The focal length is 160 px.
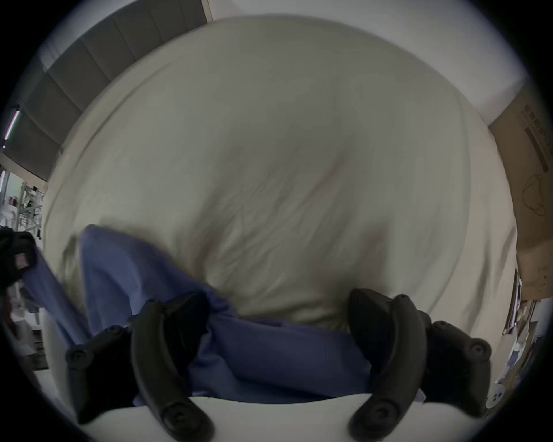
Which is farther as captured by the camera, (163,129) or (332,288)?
(163,129)

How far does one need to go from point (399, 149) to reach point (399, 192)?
3.5 cm

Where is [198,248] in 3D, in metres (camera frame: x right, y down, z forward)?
(-0.041, 0.014, 0.080)

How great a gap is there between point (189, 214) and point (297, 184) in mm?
59

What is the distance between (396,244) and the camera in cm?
7.3

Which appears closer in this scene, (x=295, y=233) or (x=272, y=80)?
(x=295, y=233)

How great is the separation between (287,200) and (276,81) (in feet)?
0.352

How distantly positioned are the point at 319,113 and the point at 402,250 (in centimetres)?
9.9

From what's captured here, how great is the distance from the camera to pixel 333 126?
8.9cm

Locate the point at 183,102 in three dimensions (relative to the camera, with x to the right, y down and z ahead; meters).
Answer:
(-0.081, -0.103, 0.102)

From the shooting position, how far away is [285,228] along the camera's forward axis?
0.254 ft

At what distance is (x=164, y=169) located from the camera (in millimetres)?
87

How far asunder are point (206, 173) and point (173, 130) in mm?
56

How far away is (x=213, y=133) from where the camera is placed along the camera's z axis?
3.59 inches

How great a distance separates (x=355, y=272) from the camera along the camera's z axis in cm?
7.4

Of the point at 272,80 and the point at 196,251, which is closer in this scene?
the point at 196,251

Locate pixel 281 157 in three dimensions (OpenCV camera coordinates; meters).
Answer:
(0.003, -0.035, 0.085)

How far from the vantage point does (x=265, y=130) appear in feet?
0.295

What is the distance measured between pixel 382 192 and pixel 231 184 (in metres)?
0.083

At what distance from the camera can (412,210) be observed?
76 millimetres

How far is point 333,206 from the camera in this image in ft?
0.256
